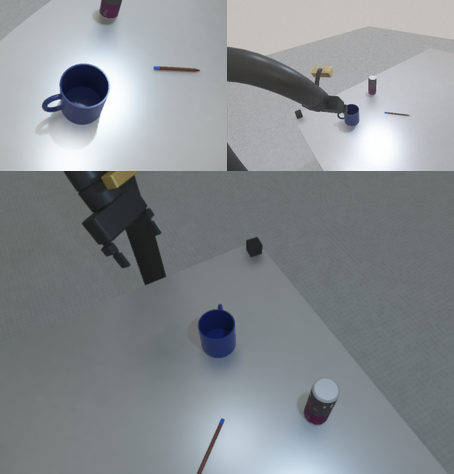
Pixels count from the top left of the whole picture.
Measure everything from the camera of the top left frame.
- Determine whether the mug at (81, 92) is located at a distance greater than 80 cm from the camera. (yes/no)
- no
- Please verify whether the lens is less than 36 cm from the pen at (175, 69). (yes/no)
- no
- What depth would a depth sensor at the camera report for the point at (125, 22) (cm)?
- It's roughly 57.5 cm from the lens.
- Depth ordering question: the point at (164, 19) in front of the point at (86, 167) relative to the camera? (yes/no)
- no
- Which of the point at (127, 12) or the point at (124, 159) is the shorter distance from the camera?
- The point at (124, 159) is closer to the camera.
